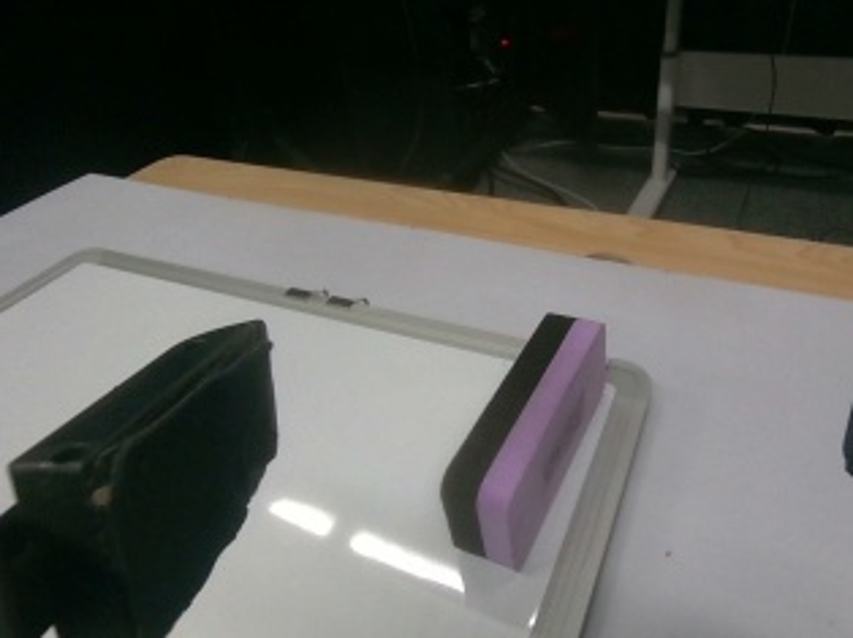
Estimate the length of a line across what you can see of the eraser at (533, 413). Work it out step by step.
Real size ≈ 11.2 cm
Edge pixels: (469, 552), (577, 318)
Size in the image = √((577 − 469)² + (552 − 318)²) = 258 px
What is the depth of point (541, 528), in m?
0.249
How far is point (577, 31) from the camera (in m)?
1.835
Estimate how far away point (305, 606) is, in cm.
23.2
